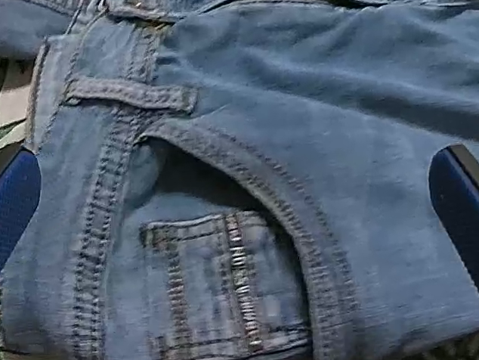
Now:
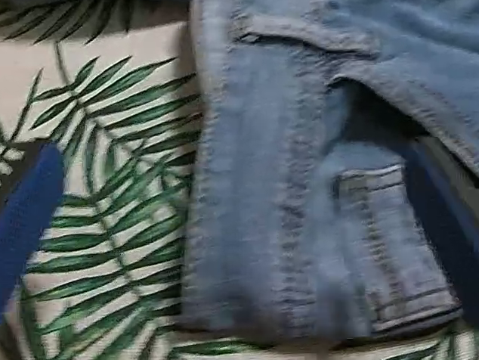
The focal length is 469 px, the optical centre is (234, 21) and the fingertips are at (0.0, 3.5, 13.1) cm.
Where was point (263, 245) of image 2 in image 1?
[57, 286]
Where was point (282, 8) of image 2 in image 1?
[110, 69]
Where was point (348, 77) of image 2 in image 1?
[154, 135]
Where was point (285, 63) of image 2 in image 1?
[101, 123]
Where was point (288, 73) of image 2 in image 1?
[101, 133]
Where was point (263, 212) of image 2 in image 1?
[61, 258]
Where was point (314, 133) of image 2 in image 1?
[116, 189]
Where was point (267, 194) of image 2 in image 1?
[66, 243]
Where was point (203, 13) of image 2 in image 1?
[41, 78]
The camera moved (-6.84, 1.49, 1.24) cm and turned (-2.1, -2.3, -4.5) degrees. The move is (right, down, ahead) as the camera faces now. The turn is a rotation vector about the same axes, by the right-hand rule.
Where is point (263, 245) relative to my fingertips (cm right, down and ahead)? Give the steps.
In image 1: (57, 286)
Lens distortion: too large to triangulate
Depth ≈ 12.8 cm
Right of the camera ≈ 0.9 cm
Down from the camera ≈ 6.7 cm
From the fingertips = (right, down, depth) - fingertips = (0.9, 6.7, 12.8) - (0.0, 3.5, 13.1) = (0.9, 3.2, -0.3) cm
Would closing now pinch that exact spot? no
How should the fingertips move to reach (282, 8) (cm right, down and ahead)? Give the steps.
In image 1: (110, 69)
Lens distortion: small
Without the rotation = (110, 69) rotated by (2.1, 2.3, 4.5) degrees = (128, 42)
Parallax in x = 128 - 282 = -154 px
Pixels from centre = 128 - 234 = -106 px
Depth = (focal length · move right - pixels from centre · move ahead) / parallax = (469 · (-6.84) - (-106) · 1.24) / (-154) = (-3207.96 - (-131.44)) / (-154) = -3076.52 / (-154) = 20.0 cm
Right of the camera = (x - centre x) · depth / focal length = (282 - 234) · 20.0 / 469 = 2.0 cm
Down from the camera = (y - centre y) · depth / focal length = (8 - 21) · 20.0 / 469 = -0.6 cm
From the fingertips = (right, down, depth) - fingertips = (2.0, -0.6, 20.0) - (0.0, 3.5, 13.1) = (2.0, -4.1, 6.9) cm
Would closing now pinch that exact spot? no
